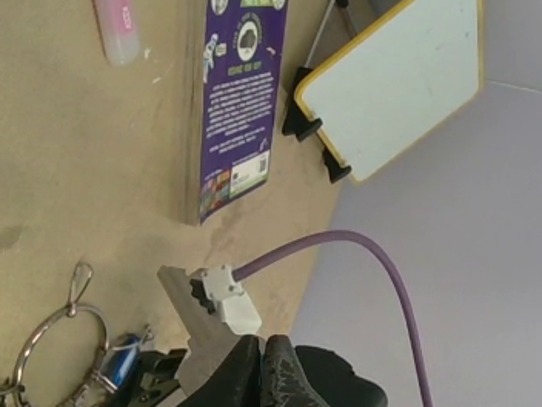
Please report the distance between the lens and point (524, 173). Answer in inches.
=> That's 31.7in.
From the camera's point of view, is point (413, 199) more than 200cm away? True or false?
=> False.
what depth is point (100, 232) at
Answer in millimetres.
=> Around 415mm.
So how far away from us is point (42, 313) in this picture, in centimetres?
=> Close to 38.5cm.
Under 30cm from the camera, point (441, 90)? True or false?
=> False.
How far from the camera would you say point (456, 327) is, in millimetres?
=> It's roughly 787mm from the lens.
